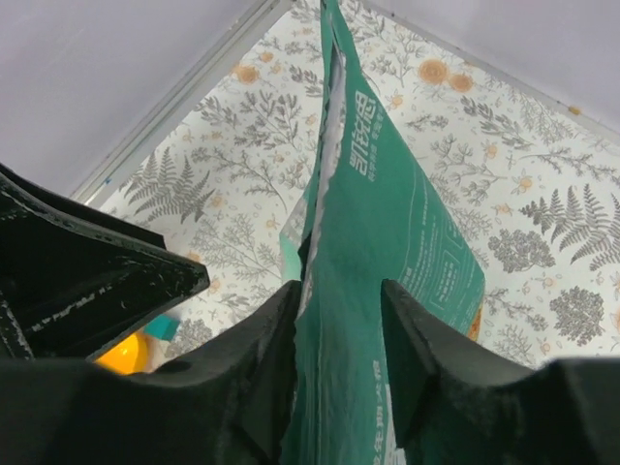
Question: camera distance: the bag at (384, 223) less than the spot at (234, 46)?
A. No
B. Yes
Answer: B.

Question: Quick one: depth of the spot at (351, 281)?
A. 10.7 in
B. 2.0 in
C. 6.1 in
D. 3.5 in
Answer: C.

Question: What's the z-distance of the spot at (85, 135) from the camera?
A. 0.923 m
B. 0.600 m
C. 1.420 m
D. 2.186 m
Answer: B.

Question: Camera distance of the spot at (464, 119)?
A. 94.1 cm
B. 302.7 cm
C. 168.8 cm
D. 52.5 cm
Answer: D.

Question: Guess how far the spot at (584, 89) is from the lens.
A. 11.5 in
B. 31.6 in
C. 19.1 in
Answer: C.

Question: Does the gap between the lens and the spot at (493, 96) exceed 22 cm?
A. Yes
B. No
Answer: A.

